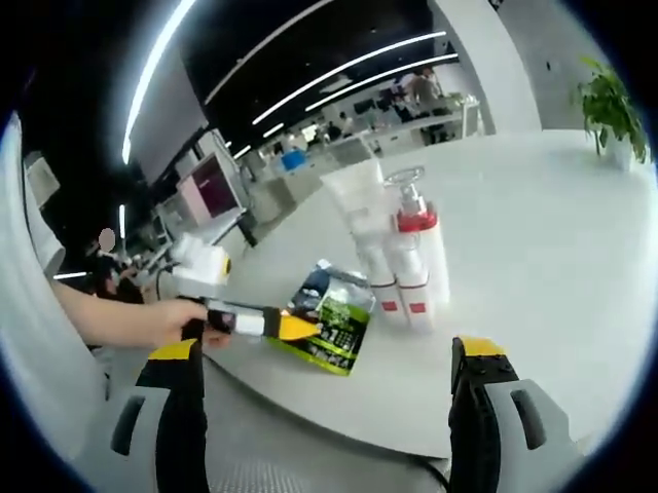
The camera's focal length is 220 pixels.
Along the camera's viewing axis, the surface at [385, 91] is 3.28 meters out.
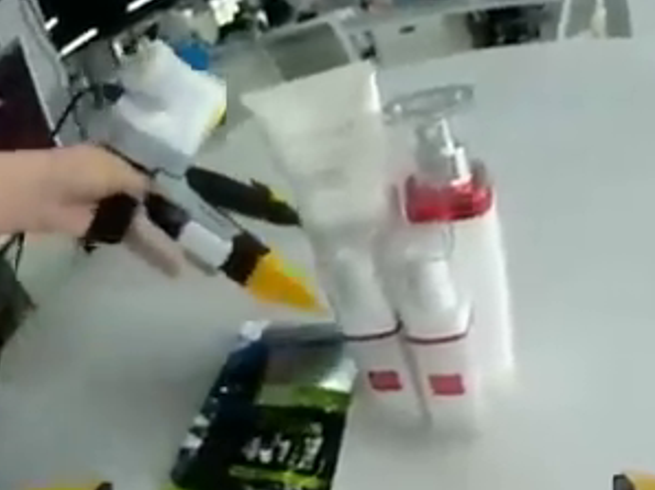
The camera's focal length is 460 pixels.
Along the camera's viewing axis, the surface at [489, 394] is 0.24 meters out.
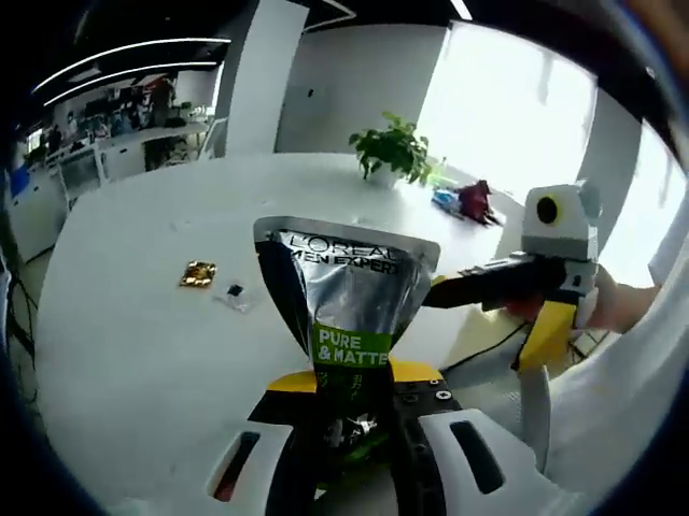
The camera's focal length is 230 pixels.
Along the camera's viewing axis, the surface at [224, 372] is 0.24 meters out.
